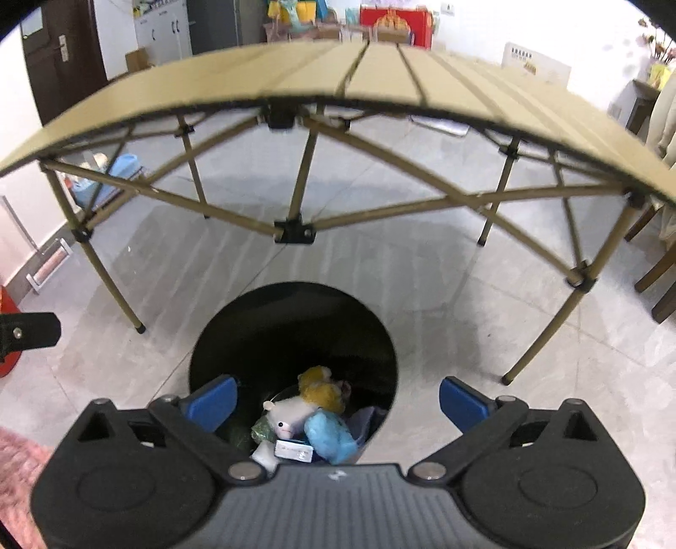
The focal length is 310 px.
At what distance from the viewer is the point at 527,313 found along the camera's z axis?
0.690 metres

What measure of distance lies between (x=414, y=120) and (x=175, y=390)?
160.3 centimetres

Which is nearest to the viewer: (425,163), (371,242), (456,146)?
(371,242)

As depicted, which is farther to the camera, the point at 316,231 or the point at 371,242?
the point at 371,242

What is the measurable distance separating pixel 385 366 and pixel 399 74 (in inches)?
12.32

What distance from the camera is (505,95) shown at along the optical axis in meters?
0.240

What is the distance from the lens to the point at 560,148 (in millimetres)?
169

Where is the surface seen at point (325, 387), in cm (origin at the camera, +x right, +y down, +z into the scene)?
(-2.0, 11.9, 44.4)

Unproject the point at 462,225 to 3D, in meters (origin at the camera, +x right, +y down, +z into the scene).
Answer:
(0.376, -0.241, 0.884)

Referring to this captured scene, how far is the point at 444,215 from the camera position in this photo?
2.996 ft

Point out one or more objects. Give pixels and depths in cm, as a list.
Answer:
- yellow plush toy (321,387): 44.7 cm
- white plush toy (290,416): 42.3 cm
- black bin (292,338): 45.4 cm
- greenish packet (263,430): 46.6 cm
- blue crumpled wrapper (332,435): 37.4 cm
- small white box (294,451): 37.4 cm

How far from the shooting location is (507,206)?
3.201ft

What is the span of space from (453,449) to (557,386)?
0.704 metres

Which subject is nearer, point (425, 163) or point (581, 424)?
point (581, 424)

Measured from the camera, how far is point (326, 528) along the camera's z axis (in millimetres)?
41

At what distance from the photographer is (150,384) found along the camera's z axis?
565mm

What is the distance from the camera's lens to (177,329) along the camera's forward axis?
0.650 m

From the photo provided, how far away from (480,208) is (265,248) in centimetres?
61.8
